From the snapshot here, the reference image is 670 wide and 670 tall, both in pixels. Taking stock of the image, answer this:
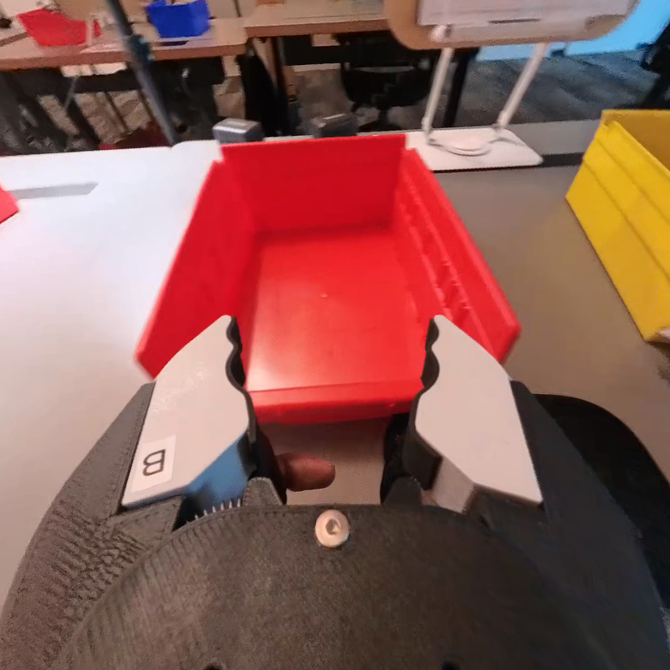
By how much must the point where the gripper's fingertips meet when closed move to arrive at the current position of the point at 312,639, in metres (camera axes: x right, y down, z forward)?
(-0.002, 0.051, -0.105)

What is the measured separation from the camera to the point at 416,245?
0.28 m

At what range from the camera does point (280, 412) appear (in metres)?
0.19

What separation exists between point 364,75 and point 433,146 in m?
1.56

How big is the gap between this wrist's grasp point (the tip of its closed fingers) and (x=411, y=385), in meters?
0.08

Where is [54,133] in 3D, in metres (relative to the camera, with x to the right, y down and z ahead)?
(-1.703, -1.221, 1.706)

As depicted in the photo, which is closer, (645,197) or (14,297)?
(645,197)

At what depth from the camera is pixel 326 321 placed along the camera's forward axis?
0.958 ft

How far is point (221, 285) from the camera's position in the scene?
0.873 feet

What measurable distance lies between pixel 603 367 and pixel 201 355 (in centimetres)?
33.0

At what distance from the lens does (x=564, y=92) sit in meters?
2.78

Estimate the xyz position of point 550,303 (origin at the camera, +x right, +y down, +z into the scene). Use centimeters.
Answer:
(23.1, -3.3, 30.0)

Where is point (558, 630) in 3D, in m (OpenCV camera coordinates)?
(0.031, 0.041, 0.039)

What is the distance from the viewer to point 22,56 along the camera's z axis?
1245 millimetres

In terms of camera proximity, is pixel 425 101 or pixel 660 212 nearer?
pixel 660 212

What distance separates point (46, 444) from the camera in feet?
0.75

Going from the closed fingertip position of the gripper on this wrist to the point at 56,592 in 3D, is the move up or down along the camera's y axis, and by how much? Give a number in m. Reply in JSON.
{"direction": "down", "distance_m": 0.051}

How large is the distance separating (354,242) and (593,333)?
274 mm

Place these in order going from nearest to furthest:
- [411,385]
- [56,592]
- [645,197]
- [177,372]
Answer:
[56,592] → [177,372] → [411,385] → [645,197]

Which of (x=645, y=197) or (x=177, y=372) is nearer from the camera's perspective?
(x=177, y=372)

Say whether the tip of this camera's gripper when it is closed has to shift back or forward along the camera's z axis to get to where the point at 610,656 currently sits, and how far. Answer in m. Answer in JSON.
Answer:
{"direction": "back", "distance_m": 0.104}

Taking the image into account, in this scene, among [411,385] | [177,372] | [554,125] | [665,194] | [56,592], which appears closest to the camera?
[56,592]

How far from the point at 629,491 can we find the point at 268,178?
16.53 inches

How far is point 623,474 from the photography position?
0.615 ft

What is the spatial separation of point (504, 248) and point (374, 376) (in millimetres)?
253

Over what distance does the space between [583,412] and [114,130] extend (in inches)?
135.91

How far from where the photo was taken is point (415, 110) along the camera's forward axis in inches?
104.36
